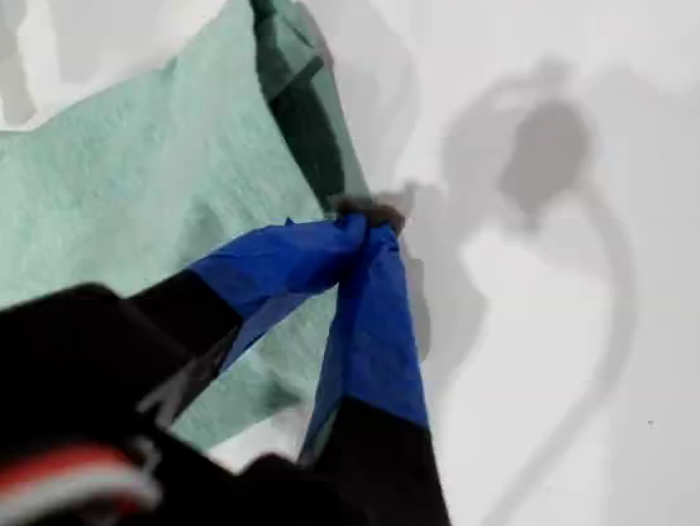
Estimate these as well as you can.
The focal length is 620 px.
the spot at (515, 50) depth estimate - 9.4 inches
the spot at (547, 394) depth value - 9.7 inches
front-most of the spot at (501, 516), the spot at (62, 51) - the spot at (501, 516)
the spot at (134, 13) z distance from camera - 12.1 inches
the spot at (515, 50) to the spot at (547, 394) straight line - 5.3 inches
the spot at (81, 64) depth (from camera) - 12.4 inches
